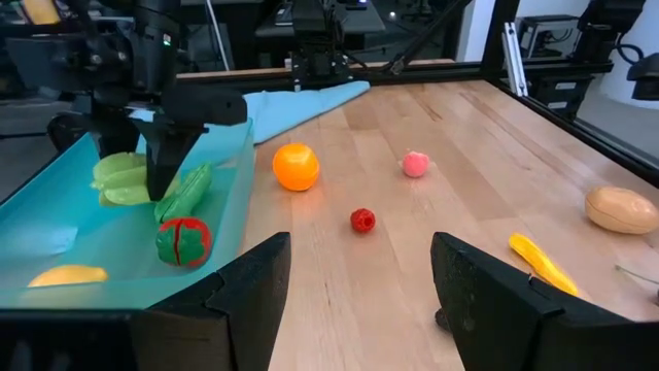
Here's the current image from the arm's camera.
the tupperware near (62, 242) depth estimate:
32.2 centimeters
the tupperware near (62, 242) left/right of gripper:
left
